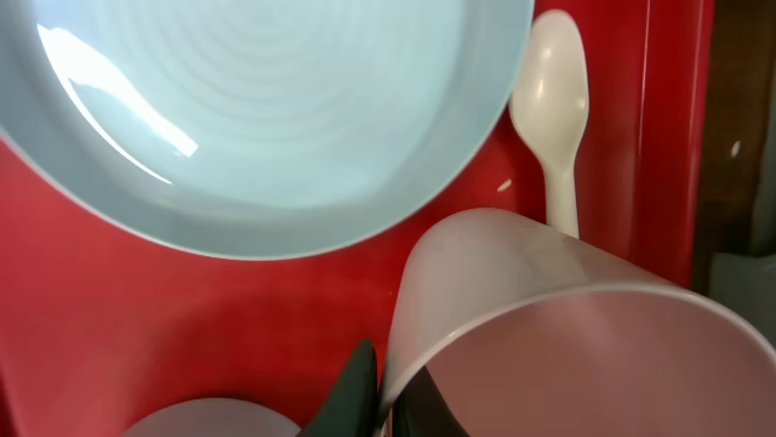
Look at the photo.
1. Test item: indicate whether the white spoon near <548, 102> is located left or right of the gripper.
Confirmed: right.
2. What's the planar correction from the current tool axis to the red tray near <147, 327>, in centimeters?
It's 10 cm to the left and 4 cm down in the gripper's frame.
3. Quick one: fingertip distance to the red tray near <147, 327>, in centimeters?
roughly 11 cm
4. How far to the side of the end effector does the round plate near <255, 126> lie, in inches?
2 in to the left, approximately.
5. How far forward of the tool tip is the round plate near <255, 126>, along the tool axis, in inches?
3 in or so.
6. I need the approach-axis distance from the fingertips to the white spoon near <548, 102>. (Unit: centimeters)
8 cm forward.
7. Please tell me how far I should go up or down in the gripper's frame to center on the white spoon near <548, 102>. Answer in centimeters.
You'd move 5 cm up.
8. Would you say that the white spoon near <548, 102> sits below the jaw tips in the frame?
No.
